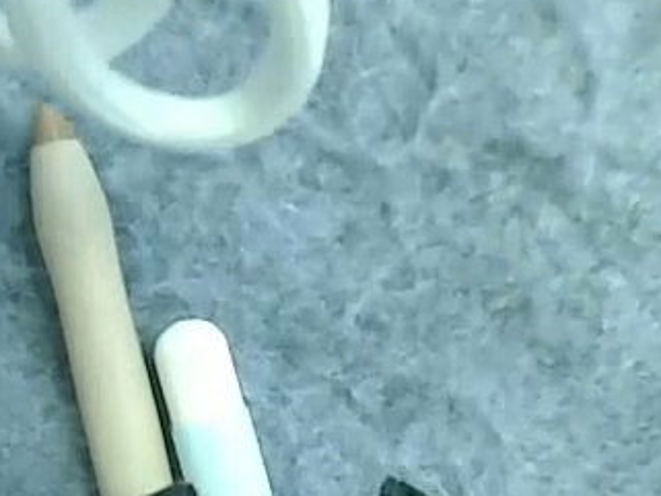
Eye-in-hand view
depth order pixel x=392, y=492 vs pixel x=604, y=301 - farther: Pixel x=604, y=301.
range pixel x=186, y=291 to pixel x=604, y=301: 6.6 centimeters.
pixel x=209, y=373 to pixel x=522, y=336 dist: 5.0 centimeters.
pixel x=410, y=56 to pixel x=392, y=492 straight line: 6.6 centimeters.
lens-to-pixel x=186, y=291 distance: 14.3 centimeters.
